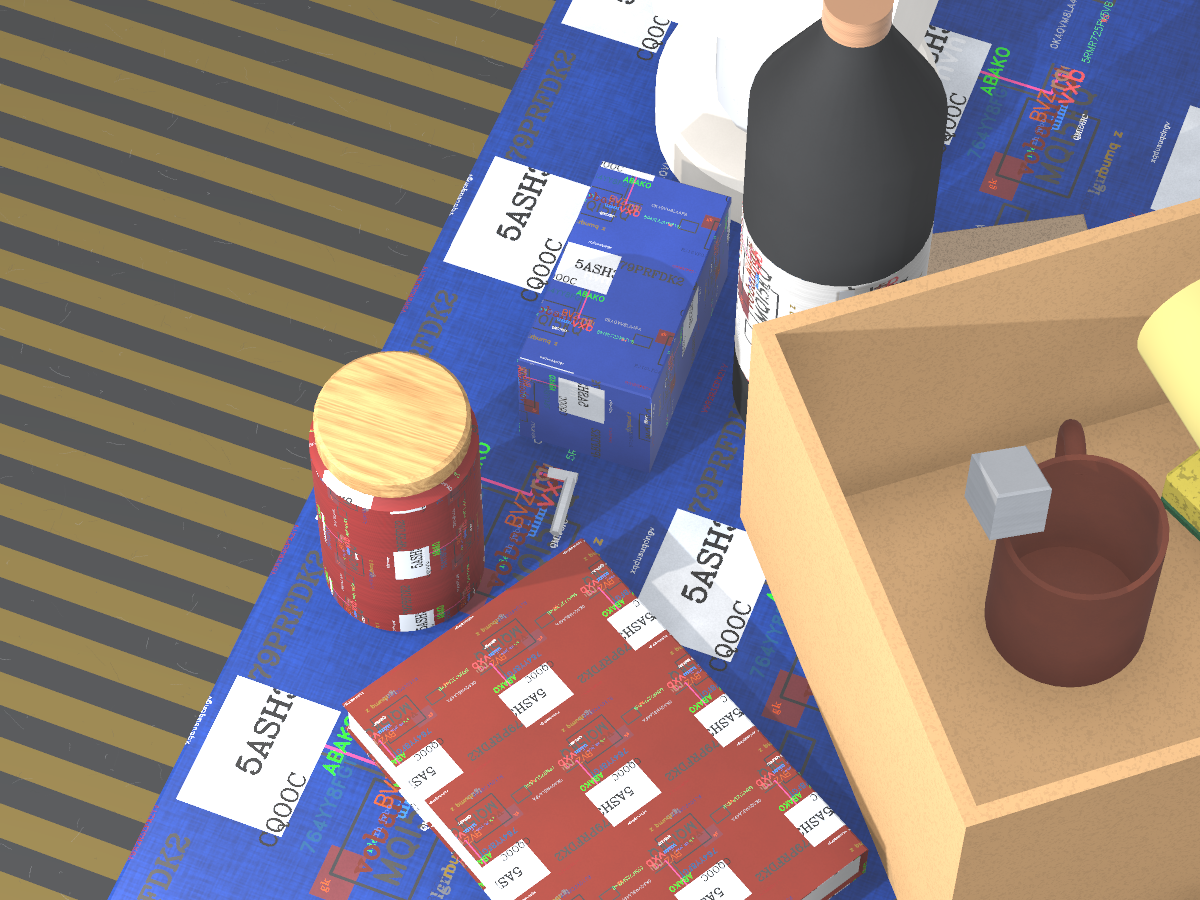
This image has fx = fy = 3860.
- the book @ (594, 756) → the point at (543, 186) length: 1.1 feet
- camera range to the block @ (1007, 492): 5.7 feet
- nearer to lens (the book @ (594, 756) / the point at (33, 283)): the book @ (594, 756)
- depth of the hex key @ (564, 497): 6.1 feet
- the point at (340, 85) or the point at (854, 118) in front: the point at (854, 118)
